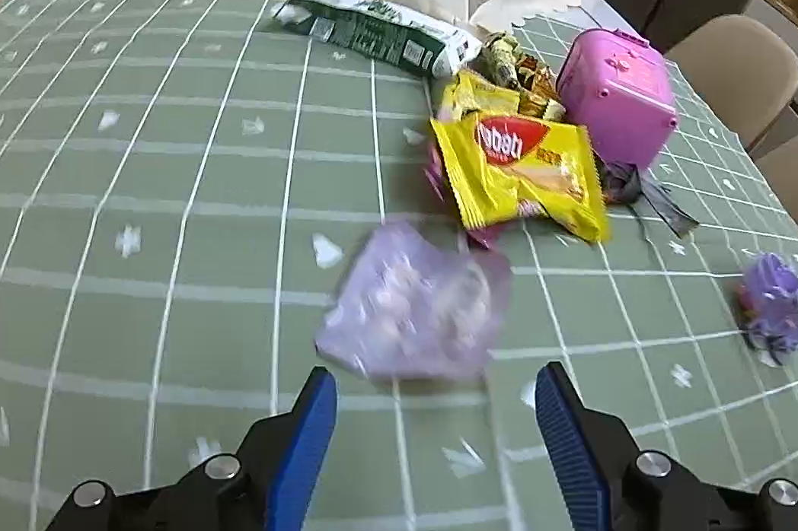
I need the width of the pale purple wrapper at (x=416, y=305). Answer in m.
Looks like 0.075m.
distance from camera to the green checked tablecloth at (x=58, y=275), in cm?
Roughly 16.5cm.
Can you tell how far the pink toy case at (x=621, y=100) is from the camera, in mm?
I'd estimate 279mm.
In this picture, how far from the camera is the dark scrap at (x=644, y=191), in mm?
I'd estimate 300mm.
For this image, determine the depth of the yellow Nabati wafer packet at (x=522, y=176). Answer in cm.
Looks like 25.2cm.
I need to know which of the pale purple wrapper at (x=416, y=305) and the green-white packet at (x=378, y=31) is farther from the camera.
The green-white packet is more distant.
